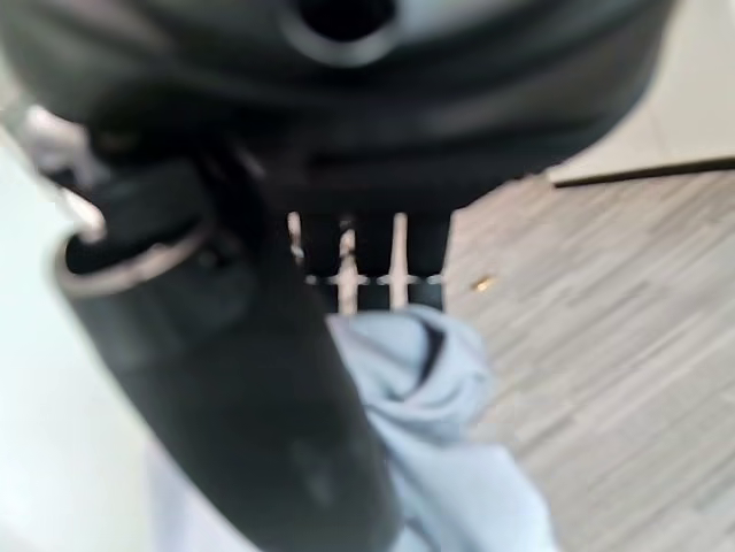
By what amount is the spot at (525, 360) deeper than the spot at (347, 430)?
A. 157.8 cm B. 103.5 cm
B.
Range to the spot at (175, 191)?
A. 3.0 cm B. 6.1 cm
B.
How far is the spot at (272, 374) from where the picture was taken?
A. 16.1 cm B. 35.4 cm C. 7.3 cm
C.
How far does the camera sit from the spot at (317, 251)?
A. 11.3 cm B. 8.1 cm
A.
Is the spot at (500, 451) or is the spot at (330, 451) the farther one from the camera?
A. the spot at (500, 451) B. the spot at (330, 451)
A.
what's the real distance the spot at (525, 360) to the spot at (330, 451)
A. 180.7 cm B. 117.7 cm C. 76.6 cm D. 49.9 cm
B.
